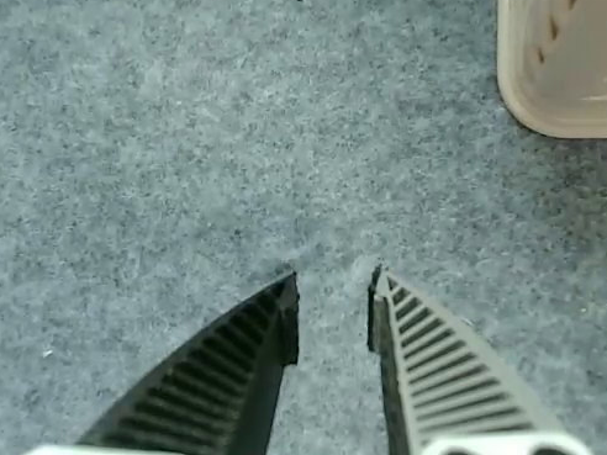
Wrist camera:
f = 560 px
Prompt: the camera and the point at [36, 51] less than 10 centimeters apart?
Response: no

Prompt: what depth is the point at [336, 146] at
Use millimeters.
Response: 160 millimeters

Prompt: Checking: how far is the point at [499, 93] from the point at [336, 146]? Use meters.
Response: 0.047 meters

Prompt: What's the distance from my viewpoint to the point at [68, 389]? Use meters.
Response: 0.175 meters

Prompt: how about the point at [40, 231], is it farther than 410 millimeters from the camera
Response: no

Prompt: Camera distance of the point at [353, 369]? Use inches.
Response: 6.1 inches

